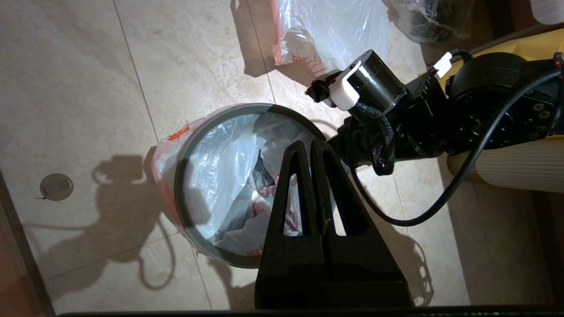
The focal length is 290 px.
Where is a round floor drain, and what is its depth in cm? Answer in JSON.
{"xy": [55, 187], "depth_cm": 62.6}
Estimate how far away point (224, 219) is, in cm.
47.0
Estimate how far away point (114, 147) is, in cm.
65.8
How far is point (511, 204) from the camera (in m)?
1.022
